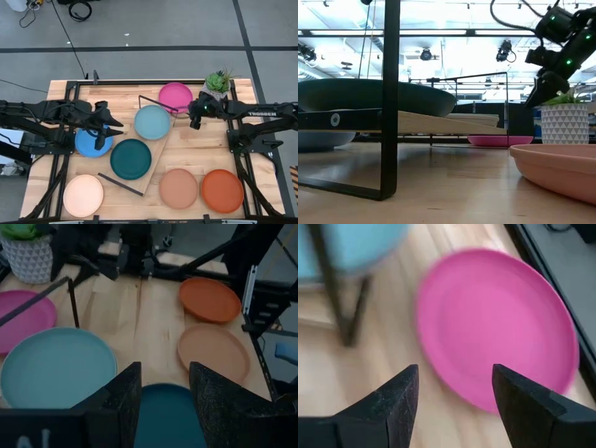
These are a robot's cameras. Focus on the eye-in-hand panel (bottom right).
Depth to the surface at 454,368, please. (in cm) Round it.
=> approximately 22 centimetres
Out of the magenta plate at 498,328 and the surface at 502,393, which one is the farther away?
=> the magenta plate at 498,328
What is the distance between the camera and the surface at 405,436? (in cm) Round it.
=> approximately 8 centimetres
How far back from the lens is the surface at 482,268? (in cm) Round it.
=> approximately 28 centimetres
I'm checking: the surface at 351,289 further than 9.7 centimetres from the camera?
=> yes
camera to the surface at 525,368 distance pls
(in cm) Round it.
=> approximately 25 centimetres
